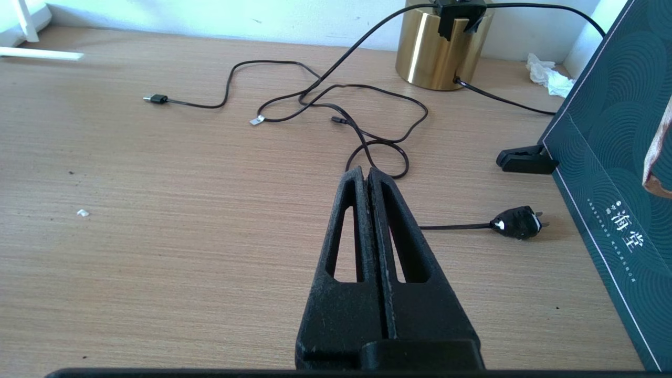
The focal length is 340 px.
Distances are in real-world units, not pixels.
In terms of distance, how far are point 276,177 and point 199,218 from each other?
0.291ft

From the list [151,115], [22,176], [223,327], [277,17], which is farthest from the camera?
[277,17]

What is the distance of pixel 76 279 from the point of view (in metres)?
0.28

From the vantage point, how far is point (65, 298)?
0.27 meters

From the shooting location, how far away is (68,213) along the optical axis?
319 millimetres

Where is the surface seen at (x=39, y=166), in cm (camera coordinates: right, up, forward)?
(-32.2, 2.6, 35.8)

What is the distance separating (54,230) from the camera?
30.6 centimetres

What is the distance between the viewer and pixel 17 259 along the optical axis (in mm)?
286

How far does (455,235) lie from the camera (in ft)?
1.07

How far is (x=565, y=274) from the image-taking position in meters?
0.30

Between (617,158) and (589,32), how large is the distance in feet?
1.05

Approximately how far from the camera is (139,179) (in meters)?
0.35

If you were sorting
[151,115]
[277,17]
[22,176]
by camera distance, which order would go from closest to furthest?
[22,176] < [151,115] < [277,17]

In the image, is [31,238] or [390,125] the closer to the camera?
[31,238]

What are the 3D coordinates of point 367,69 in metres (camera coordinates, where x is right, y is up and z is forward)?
(0.045, 0.188, 0.520)

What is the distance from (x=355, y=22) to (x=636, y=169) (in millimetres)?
425

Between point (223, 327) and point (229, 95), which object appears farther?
point (229, 95)

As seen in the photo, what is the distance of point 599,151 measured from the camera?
12.52 inches

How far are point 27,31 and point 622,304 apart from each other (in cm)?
79.3

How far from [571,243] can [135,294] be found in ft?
1.31

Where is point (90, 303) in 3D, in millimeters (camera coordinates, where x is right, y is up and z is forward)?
(-197, -89, 265)

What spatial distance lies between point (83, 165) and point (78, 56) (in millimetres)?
205

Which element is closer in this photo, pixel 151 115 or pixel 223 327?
pixel 223 327
